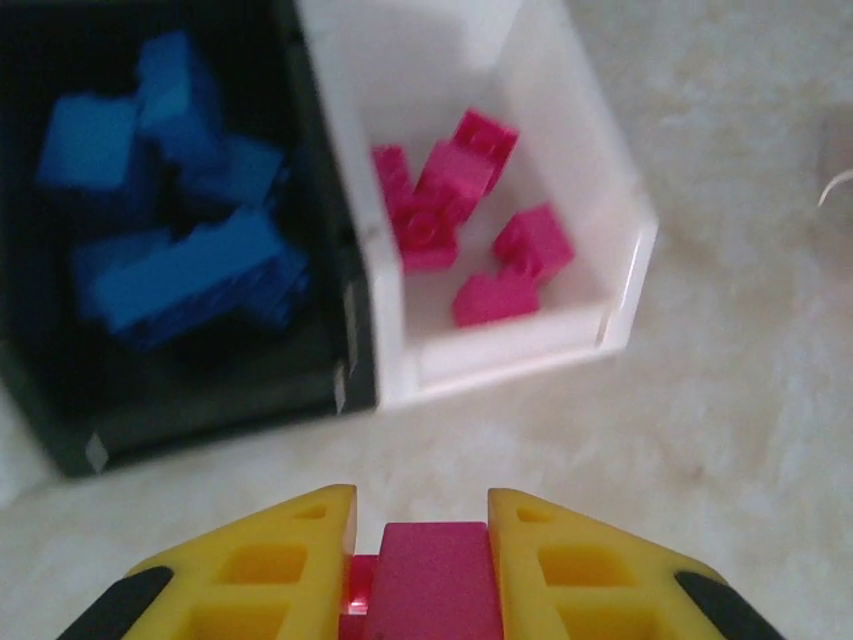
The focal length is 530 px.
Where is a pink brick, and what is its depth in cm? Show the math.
Position in the image: (433, 586)
Opposite edges: (375, 581), (495, 581)
Size in pixels = 495 - 375 = 120 px
Actual size ≈ 1.7 cm
Distance = focal length × actual size / size in pixels = 530 × 1.7 / 120 = 7.5 cm
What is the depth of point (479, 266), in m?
0.276
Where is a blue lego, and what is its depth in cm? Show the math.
Position in the image: (179, 90)
Opposite edges: (171, 32), (186, 169)
Size in pixels = √((186 - 171)² + (169 - 32)²) = 138 px
Actual size ≈ 5.5 cm
Distance = focal length × actual size / size in pixels = 530 × 5.5 / 138 = 21.1 cm
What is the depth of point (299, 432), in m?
0.239
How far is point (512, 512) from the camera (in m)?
0.080
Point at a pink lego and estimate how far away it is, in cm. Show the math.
Position in the image: (535, 247)
Opposite edges: (512, 219), (559, 270)
Size in pixels = √((559 - 512)² + (270 - 219)²) = 69 px
Actual size ≈ 3.4 cm
Distance = focal length × actual size / size in pixels = 530 × 3.4 / 69 = 26.1 cm
